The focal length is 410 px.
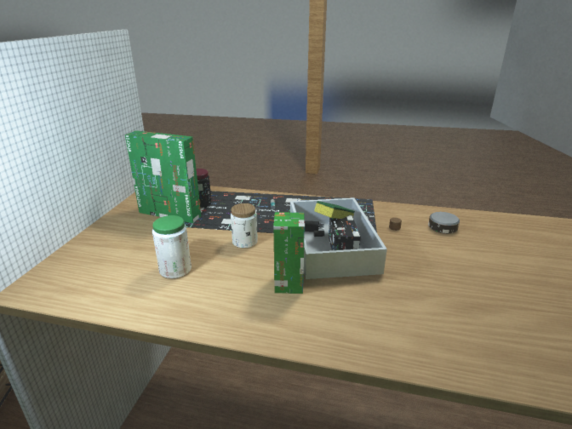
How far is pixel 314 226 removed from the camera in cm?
121.7

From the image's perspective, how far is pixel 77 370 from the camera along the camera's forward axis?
1291mm

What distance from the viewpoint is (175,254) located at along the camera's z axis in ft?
3.256

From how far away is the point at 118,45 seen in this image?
4.359 feet

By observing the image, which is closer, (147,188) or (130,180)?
(147,188)

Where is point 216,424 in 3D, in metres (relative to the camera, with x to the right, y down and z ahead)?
(-0.272, 0.825, 1.594)

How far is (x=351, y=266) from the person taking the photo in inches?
40.40

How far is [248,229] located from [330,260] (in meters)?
0.253

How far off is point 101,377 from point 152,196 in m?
0.687

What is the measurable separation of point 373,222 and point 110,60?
988mm

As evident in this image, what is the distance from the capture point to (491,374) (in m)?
0.771

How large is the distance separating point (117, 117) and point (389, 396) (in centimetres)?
152.4

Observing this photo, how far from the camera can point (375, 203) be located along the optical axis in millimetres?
1423

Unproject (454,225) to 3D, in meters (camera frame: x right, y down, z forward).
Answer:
(0.496, 0.034, 1.222)

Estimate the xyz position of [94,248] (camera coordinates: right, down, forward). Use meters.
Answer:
(-0.554, 0.097, 1.157)

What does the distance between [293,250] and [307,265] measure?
0.103 m

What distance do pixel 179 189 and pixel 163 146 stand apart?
0.137m

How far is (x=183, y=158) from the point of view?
1190mm

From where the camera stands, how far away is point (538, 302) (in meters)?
0.957
